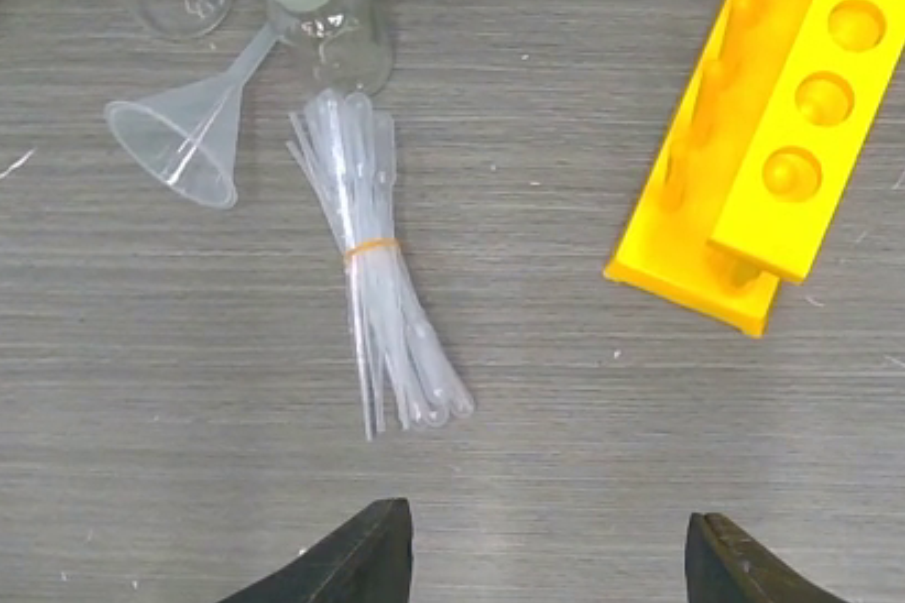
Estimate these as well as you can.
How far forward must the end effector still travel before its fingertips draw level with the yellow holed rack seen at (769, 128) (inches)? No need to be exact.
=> 8 inches.
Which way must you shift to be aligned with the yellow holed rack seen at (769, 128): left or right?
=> Right.
